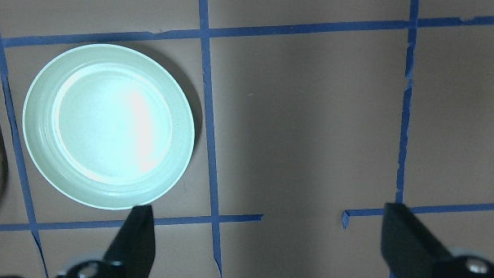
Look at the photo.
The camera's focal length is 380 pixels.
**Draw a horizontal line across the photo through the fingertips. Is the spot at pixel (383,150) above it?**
Yes.

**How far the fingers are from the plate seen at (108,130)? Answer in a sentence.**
From the fingertips, the distance to the plate comes to 350 millimeters.

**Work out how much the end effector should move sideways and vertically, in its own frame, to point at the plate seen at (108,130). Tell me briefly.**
It's 177 millimeters to the left and 34 millimeters down.

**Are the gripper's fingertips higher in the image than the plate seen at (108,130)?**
No.

